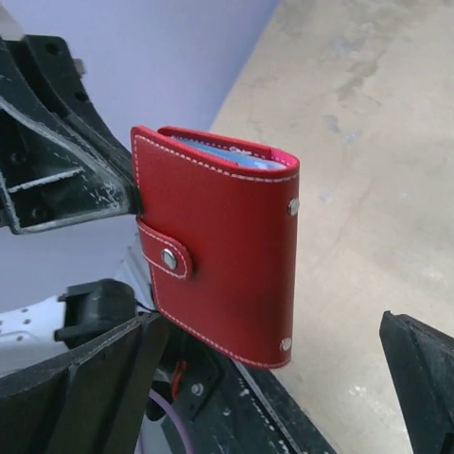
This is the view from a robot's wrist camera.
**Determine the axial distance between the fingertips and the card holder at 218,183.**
around 35 mm

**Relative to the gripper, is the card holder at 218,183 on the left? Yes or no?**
yes

